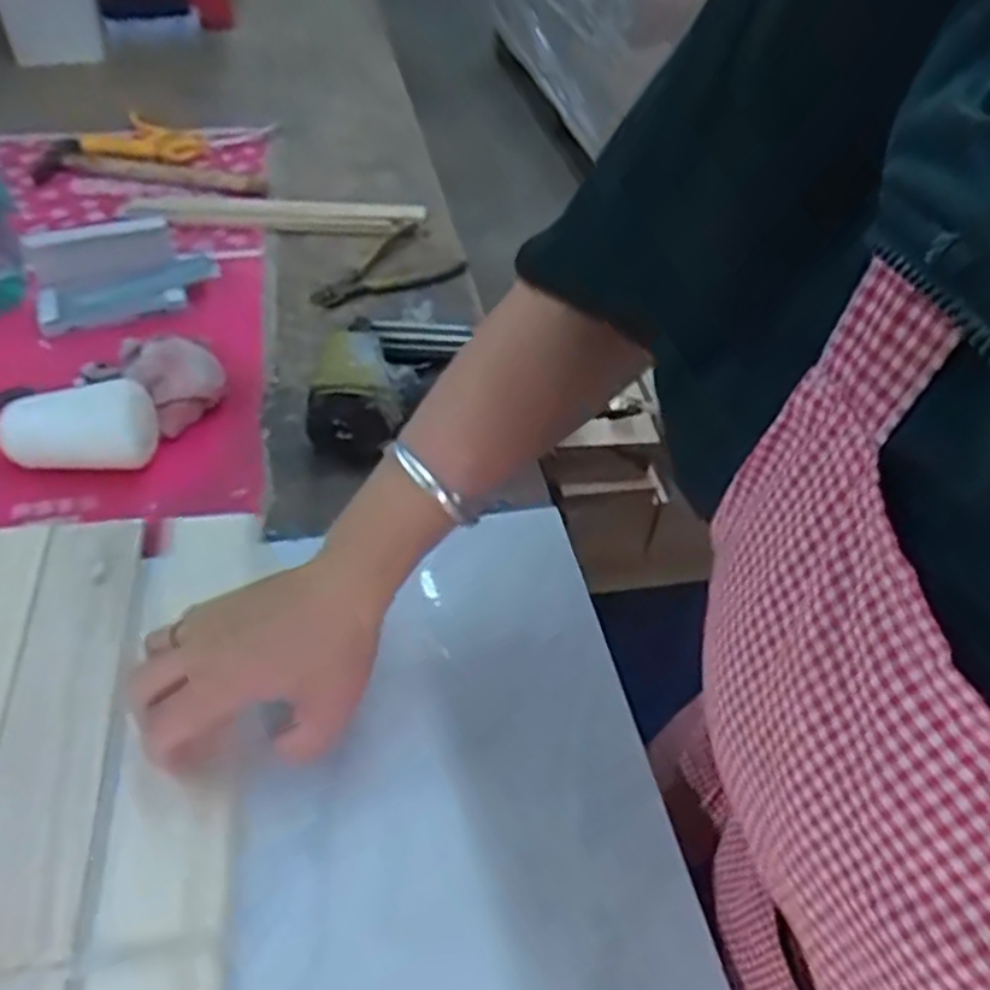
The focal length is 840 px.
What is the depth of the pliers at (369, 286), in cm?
80.8
